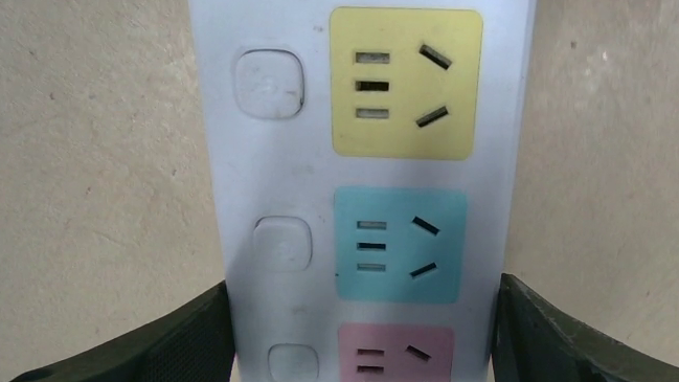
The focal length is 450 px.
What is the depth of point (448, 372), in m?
0.125
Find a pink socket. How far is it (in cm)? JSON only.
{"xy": [397, 367], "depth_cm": 12.5}
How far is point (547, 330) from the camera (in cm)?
9.2
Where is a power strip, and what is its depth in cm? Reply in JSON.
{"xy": [262, 161], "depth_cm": 10.7}
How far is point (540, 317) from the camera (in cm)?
9.8
